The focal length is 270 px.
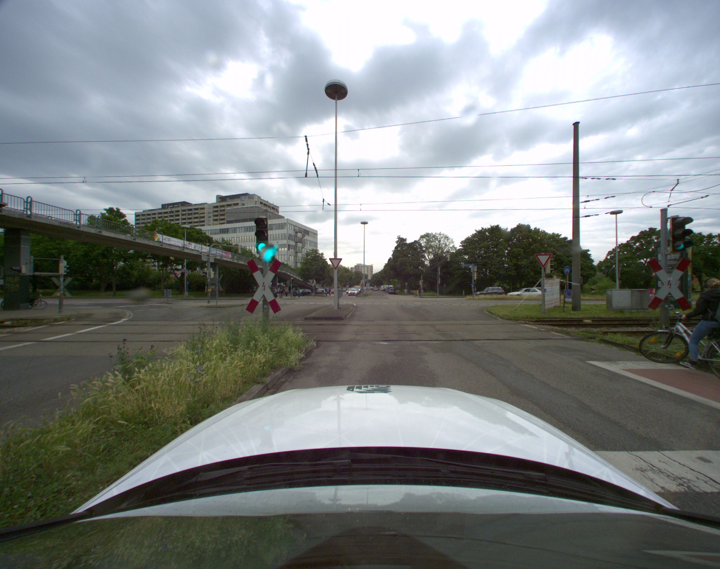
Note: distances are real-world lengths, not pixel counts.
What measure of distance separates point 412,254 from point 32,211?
191ft

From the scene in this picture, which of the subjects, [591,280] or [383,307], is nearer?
[383,307]

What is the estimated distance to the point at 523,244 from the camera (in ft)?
168

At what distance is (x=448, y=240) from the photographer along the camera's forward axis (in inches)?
2635

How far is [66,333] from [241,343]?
30.7ft

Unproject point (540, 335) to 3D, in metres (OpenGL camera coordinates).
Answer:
(5.64, -1.66, -8.65)

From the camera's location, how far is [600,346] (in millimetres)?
6952

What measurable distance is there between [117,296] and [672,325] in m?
76.9

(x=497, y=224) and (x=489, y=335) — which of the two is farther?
(x=497, y=224)

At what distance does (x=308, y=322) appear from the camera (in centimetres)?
1222

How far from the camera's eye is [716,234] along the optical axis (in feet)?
170

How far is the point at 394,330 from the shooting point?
9732 millimetres

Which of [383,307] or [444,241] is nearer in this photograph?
[383,307]

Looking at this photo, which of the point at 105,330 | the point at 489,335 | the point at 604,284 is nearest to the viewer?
the point at 489,335

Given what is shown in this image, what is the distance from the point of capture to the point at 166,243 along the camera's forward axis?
27.2 metres

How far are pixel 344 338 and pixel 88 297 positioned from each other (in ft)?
245

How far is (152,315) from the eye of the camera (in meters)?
15.5

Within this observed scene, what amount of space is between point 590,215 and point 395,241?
54.4 m

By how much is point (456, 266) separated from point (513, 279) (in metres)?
11.1

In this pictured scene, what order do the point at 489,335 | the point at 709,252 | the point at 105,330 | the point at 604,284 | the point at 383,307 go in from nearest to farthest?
1. the point at 489,335
2. the point at 105,330
3. the point at 383,307
4. the point at 709,252
5. the point at 604,284

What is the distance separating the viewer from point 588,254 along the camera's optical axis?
49.0 m

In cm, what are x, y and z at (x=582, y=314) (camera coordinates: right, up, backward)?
(1185, -169, -1465)

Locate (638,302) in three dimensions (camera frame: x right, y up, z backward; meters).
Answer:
(15.33, -1.09, -15.11)
